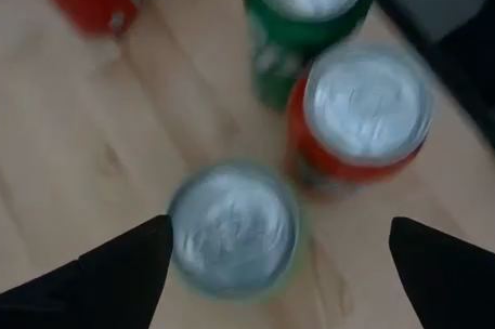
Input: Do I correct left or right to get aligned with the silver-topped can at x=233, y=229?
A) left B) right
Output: A
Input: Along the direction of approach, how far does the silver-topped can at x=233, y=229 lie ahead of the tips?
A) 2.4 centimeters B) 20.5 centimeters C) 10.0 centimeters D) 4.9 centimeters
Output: A
